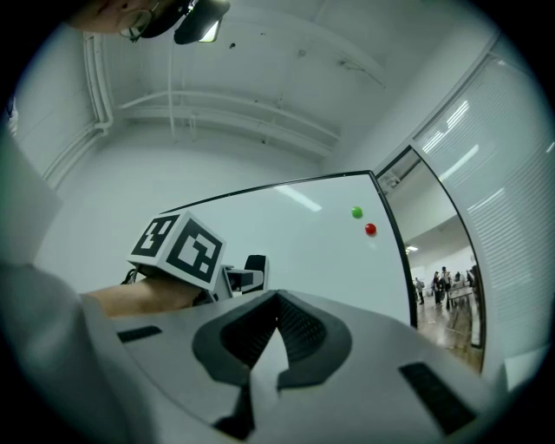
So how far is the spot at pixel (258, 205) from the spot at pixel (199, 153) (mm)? Around 1628mm.
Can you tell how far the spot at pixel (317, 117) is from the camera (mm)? Around 1720mm.
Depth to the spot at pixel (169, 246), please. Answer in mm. Around 87mm.
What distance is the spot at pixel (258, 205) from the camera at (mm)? Around 452mm.
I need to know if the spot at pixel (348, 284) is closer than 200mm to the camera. Nope.
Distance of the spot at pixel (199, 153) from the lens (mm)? Around 1445mm.
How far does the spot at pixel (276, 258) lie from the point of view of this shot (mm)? Around 336mm.
